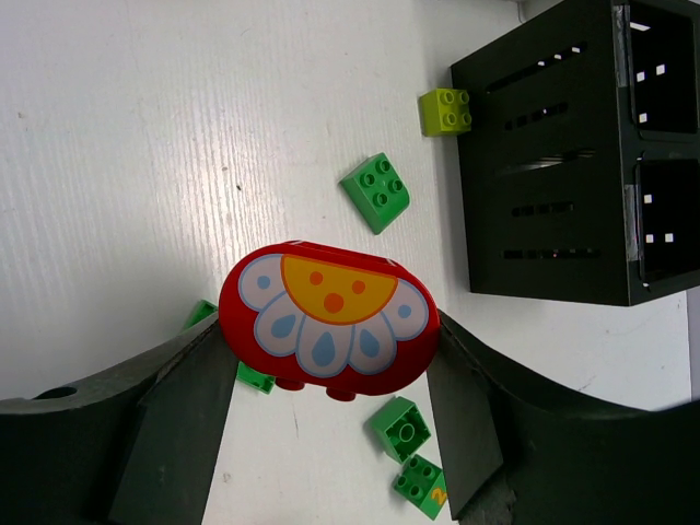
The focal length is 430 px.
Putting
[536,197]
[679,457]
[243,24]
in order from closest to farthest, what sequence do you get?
[679,457] < [243,24] < [536,197]

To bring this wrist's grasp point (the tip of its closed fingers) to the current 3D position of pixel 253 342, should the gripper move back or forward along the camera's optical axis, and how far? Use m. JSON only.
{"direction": "back", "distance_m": 0.027}

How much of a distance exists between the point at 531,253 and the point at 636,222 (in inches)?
2.73

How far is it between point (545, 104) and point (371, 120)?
11.7 centimetres

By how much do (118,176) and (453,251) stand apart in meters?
0.245

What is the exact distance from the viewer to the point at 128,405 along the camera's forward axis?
0.238 feet

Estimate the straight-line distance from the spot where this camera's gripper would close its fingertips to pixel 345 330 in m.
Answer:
0.029

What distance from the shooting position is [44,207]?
0.217 meters

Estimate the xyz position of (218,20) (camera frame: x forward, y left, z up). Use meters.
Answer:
(0.258, 0.080, 0.151)

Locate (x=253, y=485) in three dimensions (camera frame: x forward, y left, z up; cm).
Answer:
(27.2, 6.2, -13.8)

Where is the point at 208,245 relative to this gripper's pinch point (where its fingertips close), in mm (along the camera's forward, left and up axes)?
(108, 79, 31)

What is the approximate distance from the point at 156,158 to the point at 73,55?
6.4 cm

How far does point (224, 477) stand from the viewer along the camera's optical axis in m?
0.263

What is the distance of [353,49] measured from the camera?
0.997 feet

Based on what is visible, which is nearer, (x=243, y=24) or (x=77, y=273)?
(x=77, y=273)

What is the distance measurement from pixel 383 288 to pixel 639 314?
0.497 m

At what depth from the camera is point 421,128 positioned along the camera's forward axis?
0.334 meters

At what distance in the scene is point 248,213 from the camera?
0.269 meters

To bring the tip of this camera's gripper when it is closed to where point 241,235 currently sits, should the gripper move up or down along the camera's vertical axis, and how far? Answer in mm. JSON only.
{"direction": "up", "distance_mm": 37}

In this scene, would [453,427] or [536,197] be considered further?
[536,197]

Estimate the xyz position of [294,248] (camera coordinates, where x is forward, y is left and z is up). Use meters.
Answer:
(0.120, 0.016, 0.006)

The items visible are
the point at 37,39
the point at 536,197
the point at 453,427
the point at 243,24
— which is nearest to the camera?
the point at 453,427

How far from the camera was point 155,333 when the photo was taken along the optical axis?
0.799 feet

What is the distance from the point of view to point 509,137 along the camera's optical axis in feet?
1.004

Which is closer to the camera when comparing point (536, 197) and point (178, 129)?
point (178, 129)

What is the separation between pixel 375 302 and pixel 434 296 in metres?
0.231

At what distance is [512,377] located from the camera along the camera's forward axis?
0.086 metres
